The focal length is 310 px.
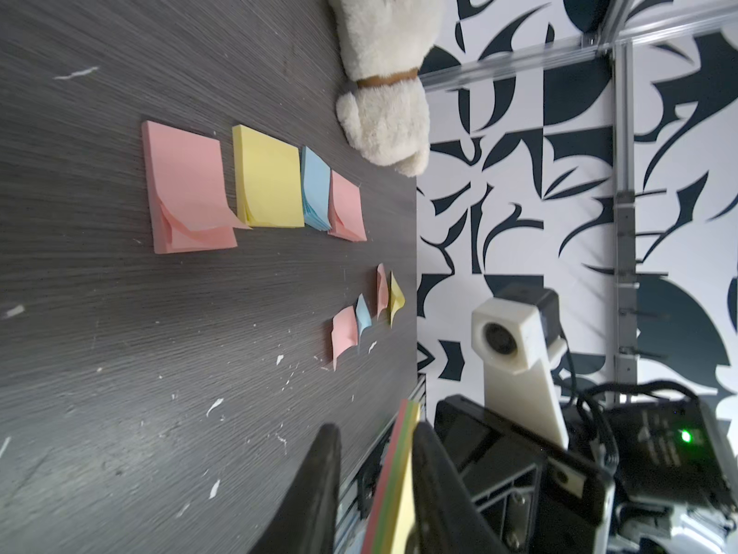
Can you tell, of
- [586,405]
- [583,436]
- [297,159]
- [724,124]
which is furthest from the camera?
[724,124]

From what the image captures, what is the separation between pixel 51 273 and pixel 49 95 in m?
0.08

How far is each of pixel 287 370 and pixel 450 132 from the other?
727 mm

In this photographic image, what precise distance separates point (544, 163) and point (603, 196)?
5.57 inches

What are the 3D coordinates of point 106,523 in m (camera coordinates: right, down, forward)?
(-0.146, 0.128, 0.177)

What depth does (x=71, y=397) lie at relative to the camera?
0.16m

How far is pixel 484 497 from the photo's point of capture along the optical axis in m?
0.15

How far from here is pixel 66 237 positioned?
0.508ft

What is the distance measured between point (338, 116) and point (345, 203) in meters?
0.10

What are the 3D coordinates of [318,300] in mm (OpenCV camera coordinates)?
(-60, 25, 369)

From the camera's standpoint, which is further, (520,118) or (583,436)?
(520,118)

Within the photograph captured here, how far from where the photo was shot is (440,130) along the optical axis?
817 millimetres

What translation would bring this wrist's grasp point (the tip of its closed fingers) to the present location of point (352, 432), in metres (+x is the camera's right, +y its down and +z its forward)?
(-0.024, 0.164, 0.362)

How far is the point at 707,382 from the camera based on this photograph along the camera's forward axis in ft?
2.04

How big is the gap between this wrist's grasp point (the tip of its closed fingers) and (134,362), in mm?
166

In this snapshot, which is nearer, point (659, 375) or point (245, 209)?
point (245, 209)

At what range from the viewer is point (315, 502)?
0.218 feet

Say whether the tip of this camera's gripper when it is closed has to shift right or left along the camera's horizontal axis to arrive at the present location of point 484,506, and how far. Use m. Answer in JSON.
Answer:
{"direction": "right", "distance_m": 0.053}

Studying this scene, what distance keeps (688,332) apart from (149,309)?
2.958 feet

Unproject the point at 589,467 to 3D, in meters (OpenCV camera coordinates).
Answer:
(0.113, 0.091, 0.161)

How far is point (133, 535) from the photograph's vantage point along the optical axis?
189 mm

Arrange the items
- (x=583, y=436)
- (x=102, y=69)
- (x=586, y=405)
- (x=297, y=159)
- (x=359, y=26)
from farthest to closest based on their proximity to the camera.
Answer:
(x=359, y=26) → (x=297, y=159) → (x=586, y=405) → (x=583, y=436) → (x=102, y=69)

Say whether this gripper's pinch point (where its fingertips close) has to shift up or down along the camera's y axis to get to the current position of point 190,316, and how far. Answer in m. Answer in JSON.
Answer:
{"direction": "up", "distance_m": 0.021}

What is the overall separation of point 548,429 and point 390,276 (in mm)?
431

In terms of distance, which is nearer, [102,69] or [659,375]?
[102,69]

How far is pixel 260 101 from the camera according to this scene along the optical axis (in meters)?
0.27

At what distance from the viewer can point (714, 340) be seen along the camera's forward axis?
61.3cm
